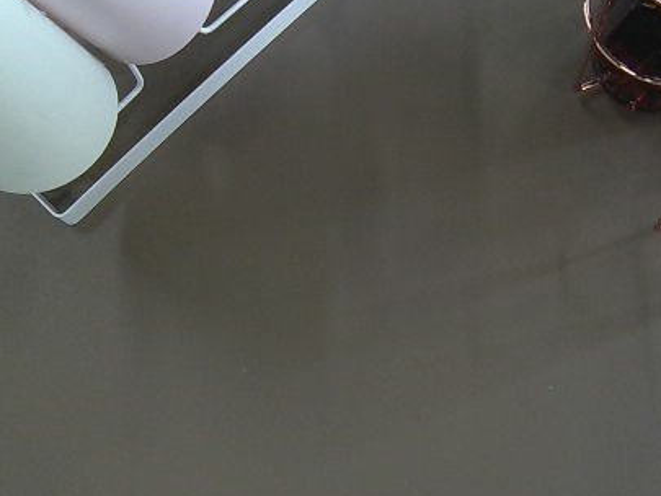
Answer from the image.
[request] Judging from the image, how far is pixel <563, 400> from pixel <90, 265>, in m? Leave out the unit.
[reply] 0.261
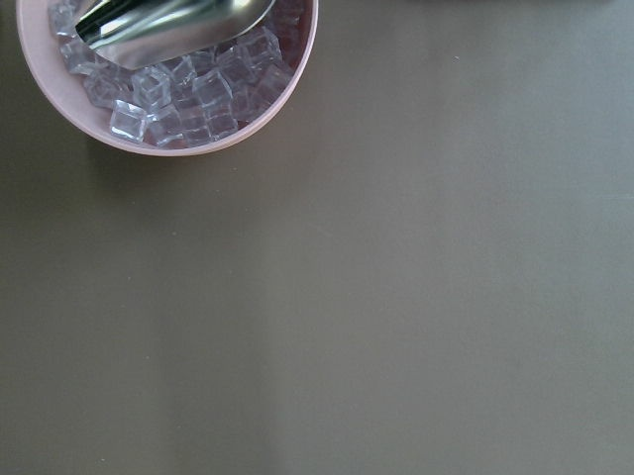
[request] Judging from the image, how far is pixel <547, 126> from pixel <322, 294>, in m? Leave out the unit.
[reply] 0.243
